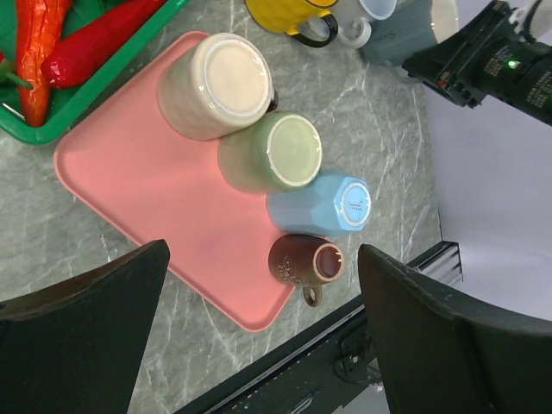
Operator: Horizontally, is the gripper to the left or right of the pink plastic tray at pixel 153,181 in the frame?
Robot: right
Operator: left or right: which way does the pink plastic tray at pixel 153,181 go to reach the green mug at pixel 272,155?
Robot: right
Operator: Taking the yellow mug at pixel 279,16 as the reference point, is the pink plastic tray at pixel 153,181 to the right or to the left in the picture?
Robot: left
